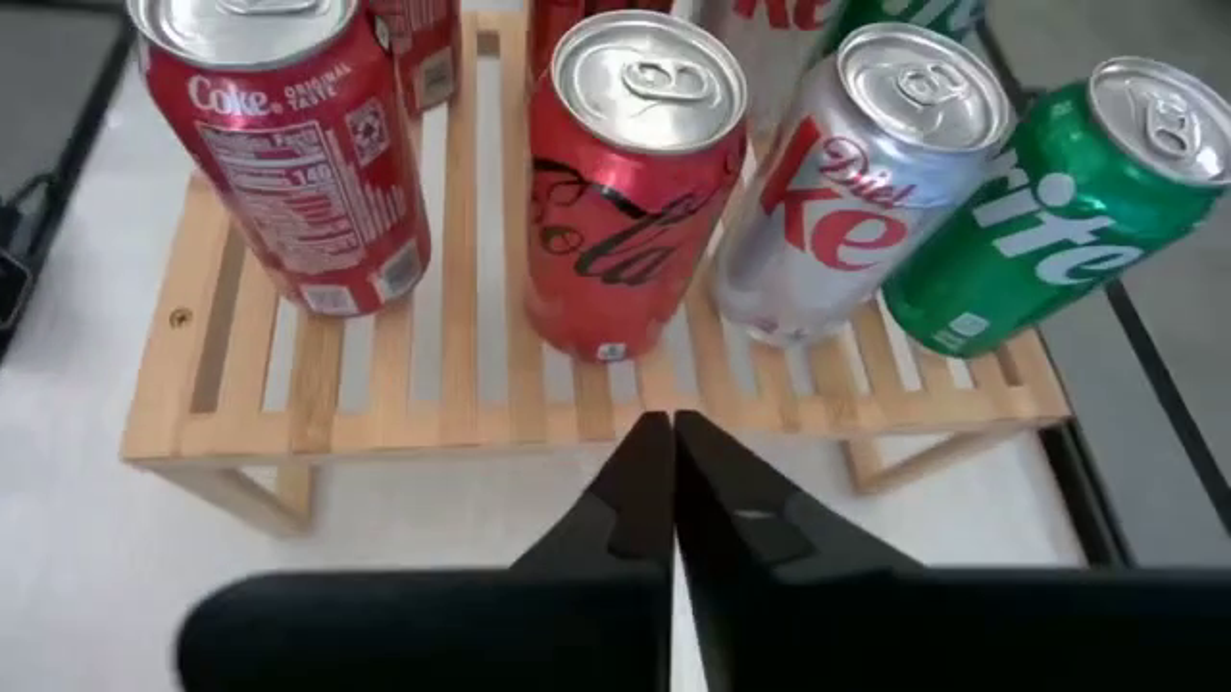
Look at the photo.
- Which is horizontally closer to the left edge of the image, the silver-and-red can at (895,127) or the red canned beverage at (639,141)?
(a) the silver-and-red can (b) the red canned beverage
- (b) the red canned beverage
- In the camera image, the red canned beverage at (639,141) is present on which side of the silver-and-red can at (895,127): left or right?
(a) right (b) left
- (b) left
- If this photo were flipped upside down, would the silver can at (772,31) appear below the red canned beverage at (639,141)?
(a) no (b) yes
- (b) yes
- Would the silver-and-red can at (895,127) need a longer hook than the silver can at (772,31) to pull it in to the camera?
(a) no (b) yes
- (a) no
